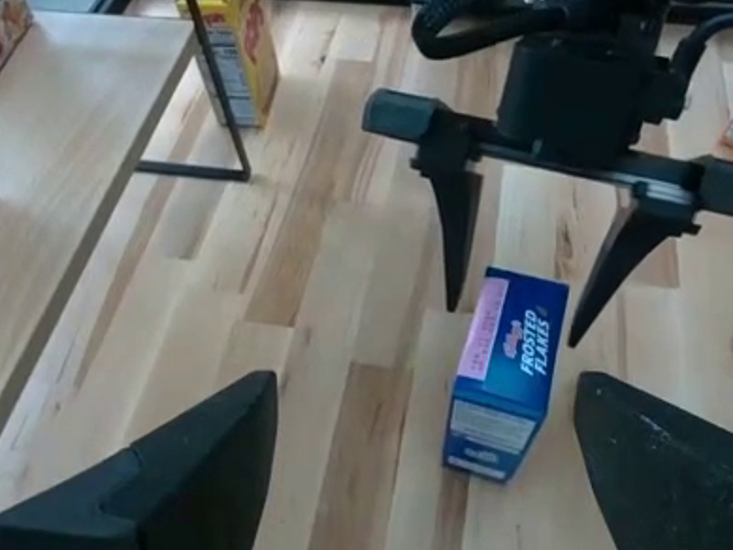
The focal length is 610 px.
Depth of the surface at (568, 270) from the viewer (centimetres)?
Roughly 44.5 cm.
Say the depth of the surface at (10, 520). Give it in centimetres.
Looks like 5.8 cm.
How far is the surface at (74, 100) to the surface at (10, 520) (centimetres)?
Somewhere around 35.0 cm.
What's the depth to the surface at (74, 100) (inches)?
The camera is 14.0 in from the surface at (74, 100).
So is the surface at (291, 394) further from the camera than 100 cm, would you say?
no
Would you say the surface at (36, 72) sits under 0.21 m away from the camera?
no
